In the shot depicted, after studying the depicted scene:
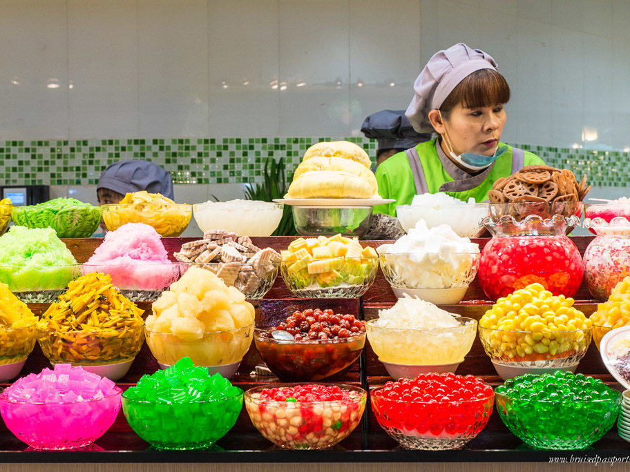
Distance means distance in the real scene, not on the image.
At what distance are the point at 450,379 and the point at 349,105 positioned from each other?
4173 mm

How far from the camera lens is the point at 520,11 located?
579 cm

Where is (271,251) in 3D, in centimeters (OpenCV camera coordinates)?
(-13, 5, 205)

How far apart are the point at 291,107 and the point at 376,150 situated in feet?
2.64

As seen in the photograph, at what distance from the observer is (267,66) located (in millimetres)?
5499

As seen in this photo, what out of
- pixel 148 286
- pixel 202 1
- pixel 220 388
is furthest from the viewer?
pixel 202 1

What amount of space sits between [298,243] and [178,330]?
52 cm

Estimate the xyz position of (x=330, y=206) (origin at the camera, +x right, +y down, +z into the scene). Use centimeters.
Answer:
(5, -10, 229)

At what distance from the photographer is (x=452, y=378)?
5.35 ft

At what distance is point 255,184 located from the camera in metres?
5.59

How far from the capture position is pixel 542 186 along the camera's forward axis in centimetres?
226

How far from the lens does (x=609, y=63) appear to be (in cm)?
632

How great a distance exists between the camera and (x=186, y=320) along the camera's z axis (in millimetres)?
1751

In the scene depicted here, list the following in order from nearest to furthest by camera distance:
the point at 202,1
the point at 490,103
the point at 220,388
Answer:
the point at 220,388 → the point at 490,103 → the point at 202,1

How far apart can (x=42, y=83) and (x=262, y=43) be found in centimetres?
186

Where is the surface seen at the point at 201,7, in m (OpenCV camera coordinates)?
(-0.94, -1.88, 5.47)

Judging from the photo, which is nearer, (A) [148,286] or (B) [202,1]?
(A) [148,286]

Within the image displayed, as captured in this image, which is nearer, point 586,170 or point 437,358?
point 437,358

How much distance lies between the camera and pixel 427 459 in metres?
1.53

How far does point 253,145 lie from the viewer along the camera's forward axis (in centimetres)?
555

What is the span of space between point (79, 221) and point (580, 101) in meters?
5.14

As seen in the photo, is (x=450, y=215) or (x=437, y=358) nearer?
(x=437, y=358)

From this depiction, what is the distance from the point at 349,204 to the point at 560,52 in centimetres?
453
